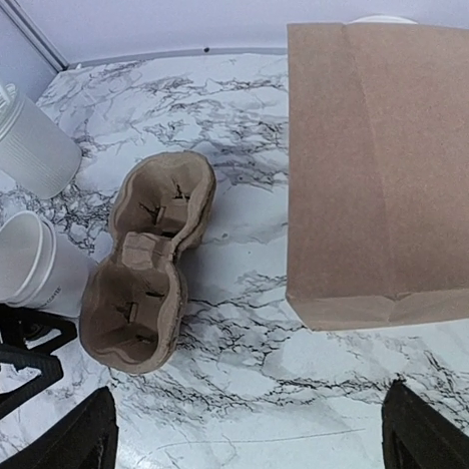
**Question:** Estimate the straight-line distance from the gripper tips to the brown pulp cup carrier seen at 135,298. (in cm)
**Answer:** 26.5 cm.

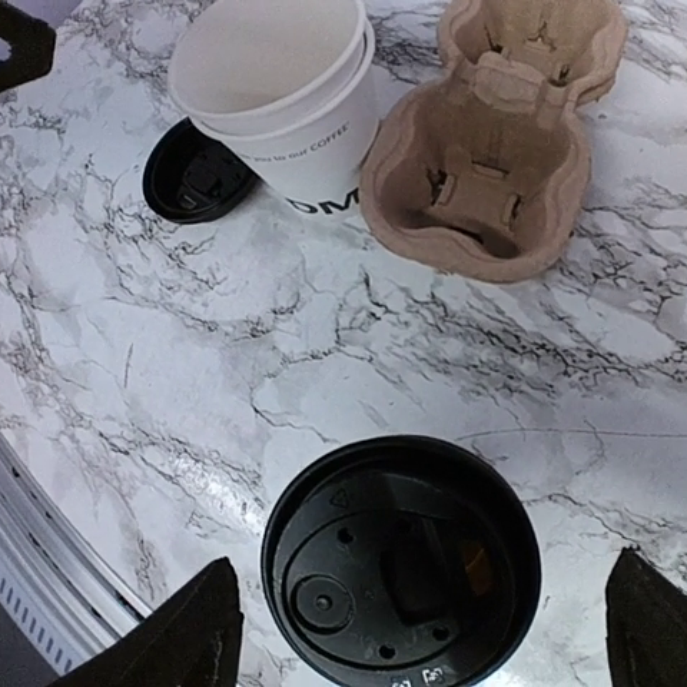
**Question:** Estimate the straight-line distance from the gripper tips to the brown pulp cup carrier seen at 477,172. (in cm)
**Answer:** 22.8 cm.

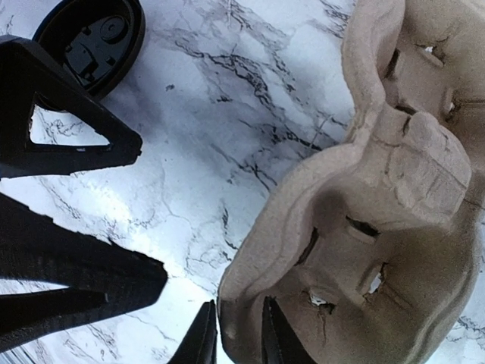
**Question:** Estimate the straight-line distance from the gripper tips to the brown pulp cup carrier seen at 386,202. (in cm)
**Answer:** 7.3 cm.

